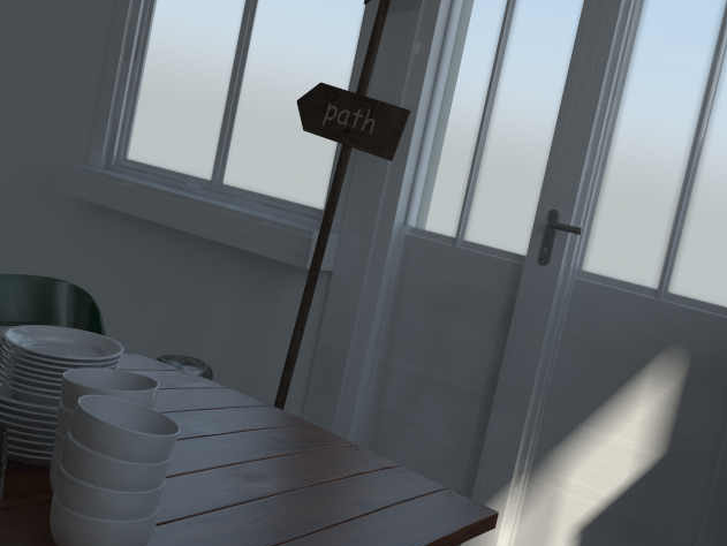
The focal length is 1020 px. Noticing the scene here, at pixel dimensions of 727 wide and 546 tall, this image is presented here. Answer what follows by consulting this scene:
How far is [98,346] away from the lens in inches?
71.4

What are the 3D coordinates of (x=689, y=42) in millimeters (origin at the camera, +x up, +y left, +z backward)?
(680, -960, -3001)

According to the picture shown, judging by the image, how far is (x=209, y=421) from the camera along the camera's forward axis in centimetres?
212

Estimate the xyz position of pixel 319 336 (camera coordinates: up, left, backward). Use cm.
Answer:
(-23, 16, -370)

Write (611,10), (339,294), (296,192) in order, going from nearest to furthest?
1. (611,10)
2. (339,294)
3. (296,192)

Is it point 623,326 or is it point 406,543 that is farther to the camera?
point 623,326

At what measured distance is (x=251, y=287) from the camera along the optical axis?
393cm

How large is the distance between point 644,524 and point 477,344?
763 millimetres

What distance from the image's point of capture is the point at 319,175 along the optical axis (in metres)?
3.83

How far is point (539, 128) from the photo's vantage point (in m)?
3.28

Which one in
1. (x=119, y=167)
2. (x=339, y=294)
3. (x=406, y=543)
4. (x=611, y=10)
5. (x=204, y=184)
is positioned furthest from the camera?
(x=119, y=167)

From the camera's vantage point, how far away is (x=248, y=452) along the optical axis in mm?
1970

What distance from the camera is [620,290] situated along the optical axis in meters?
3.09

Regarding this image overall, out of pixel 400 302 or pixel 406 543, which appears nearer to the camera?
pixel 406 543

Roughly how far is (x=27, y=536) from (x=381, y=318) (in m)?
2.27

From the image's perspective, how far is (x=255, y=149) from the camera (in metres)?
4.03

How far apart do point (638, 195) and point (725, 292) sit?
39 cm

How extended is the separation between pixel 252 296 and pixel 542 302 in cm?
123

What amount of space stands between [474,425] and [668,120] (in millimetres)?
1153

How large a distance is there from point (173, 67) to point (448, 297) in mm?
1697

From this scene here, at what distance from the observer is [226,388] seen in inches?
96.1

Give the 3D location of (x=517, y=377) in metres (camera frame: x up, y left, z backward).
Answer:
(-0.33, -0.49, -3.22)

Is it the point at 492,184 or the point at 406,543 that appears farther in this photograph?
the point at 492,184
